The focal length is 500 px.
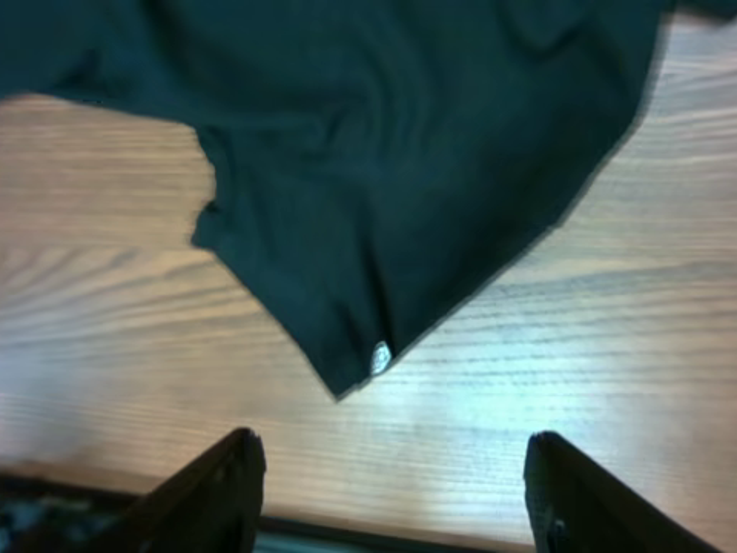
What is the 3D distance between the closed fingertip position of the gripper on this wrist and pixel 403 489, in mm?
266

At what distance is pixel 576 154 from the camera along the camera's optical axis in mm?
241

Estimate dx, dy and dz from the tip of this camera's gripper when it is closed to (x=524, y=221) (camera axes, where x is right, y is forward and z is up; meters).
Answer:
(0.077, 0.162, 0.063)

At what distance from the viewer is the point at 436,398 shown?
12.14 inches

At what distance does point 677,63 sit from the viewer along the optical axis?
0.221 m

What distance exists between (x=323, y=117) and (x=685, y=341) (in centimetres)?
22.8

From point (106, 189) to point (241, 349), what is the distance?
13.4cm

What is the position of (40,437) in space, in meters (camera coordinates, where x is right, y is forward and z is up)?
(-0.267, 0.417, -0.131)

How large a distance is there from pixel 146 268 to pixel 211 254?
0.167 feet

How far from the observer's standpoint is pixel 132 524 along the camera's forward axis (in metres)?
0.061

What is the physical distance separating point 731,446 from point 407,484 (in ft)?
0.638

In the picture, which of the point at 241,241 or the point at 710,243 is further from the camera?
the point at 241,241

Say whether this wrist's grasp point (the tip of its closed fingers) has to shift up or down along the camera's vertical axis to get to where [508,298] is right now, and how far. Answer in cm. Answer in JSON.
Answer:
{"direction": "up", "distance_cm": 2.2}

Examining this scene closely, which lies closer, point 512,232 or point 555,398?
point 512,232

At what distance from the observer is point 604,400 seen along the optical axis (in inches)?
11.00

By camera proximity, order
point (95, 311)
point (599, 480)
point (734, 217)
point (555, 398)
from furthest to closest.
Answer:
point (95, 311)
point (555, 398)
point (734, 217)
point (599, 480)

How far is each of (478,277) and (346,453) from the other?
157mm

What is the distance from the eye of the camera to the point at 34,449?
42.4 centimetres

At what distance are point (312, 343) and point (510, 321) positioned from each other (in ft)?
0.392

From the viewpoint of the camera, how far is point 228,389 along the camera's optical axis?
1.148 feet

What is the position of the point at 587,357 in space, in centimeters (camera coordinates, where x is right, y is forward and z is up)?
(12.3, 27.5, -4.5)

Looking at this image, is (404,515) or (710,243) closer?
(710,243)

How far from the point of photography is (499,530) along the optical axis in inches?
12.81

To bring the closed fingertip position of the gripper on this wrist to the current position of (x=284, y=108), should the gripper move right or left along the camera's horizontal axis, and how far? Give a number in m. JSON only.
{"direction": "left", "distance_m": 0.049}

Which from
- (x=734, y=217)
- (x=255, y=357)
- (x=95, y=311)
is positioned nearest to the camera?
(x=734, y=217)

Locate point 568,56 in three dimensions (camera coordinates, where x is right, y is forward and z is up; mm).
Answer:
(95, 230, 104)

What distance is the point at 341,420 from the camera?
332 mm
